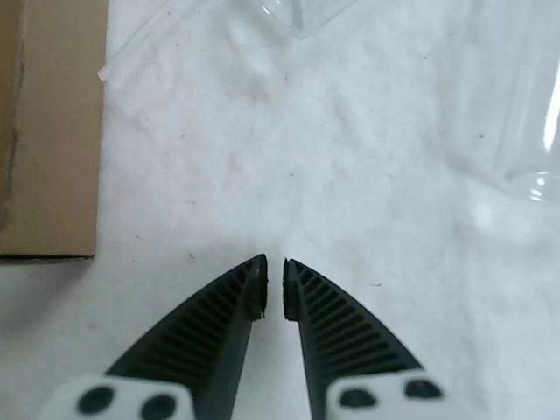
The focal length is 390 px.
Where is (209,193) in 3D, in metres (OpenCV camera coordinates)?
(-0.040, -0.008, 0.201)

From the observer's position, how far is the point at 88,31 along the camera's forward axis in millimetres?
187

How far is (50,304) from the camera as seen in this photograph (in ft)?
0.634

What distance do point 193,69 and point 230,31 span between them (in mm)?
28

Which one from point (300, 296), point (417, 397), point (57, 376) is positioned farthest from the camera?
point (57, 376)

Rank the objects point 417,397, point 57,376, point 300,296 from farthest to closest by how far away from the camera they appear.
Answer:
point 57,376
point 300,296
point 417,397

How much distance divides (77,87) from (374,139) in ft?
0.470

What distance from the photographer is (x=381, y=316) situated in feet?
0.644

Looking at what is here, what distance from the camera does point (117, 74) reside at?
206 millimetres

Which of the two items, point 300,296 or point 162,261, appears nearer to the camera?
point 300,296

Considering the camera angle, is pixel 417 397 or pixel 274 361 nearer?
pixel 417 397

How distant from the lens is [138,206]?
0.199 meters

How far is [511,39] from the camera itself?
0.208 meters

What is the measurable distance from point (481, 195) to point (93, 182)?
19.4 cm

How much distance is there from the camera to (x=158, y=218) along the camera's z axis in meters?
0.199

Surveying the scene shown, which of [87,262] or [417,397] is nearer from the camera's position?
[417,397]

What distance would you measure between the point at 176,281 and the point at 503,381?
16.8cm

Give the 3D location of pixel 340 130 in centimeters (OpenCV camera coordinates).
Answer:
(2.8, -4.2, 20.6)

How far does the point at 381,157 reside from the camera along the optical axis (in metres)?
0.205

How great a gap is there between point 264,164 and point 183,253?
61 mm

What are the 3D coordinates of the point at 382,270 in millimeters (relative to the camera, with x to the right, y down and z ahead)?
(48, 30, 198)

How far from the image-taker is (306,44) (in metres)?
0.209

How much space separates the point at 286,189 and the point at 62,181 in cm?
10.0
